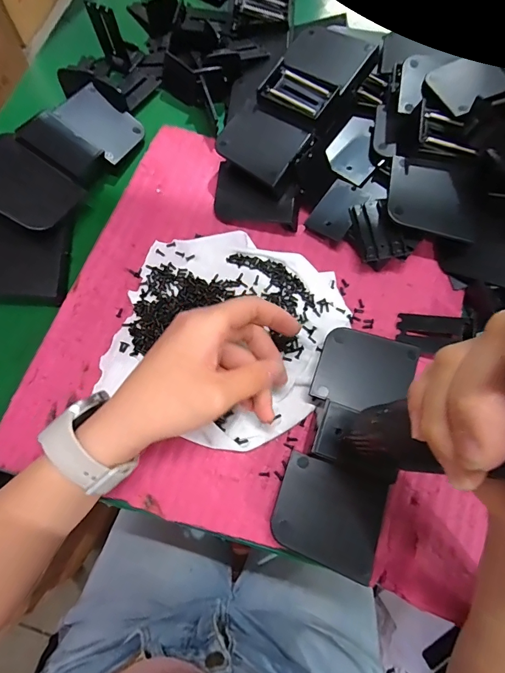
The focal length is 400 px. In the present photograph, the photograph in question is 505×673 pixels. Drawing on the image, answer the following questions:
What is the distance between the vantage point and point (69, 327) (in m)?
0.33

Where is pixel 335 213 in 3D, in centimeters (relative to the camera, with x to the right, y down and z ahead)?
(7.1, -10.5, 34.6)

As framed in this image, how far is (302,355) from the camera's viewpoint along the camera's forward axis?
320mm

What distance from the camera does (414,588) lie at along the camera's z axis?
26.3cm

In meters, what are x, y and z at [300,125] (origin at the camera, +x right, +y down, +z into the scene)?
(0.041, -0.180, 0.345)

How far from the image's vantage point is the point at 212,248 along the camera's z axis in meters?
0.35

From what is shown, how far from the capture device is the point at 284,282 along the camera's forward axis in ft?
1.11

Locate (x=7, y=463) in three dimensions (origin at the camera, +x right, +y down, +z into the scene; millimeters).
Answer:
(-179, 93, 295)

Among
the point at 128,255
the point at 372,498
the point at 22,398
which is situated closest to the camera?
the point at 372,498

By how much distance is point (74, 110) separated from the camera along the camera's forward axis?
1.218 ft

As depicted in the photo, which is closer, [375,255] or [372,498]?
[372,498]

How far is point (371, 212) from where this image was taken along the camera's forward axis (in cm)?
34.0

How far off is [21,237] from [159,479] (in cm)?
21.9

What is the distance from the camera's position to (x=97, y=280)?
341mm

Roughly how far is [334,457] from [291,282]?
0.472 ft

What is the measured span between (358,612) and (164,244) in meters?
0.47

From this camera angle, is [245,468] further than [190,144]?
No

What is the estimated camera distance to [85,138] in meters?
0.36

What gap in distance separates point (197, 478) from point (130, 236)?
209 mm

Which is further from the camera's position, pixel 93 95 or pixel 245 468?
pixel 93 95

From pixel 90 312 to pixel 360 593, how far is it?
1.485 ft

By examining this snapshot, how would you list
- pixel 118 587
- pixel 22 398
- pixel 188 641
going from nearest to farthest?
pixel 22 398 < pixel 188 641 < pixel 118 587
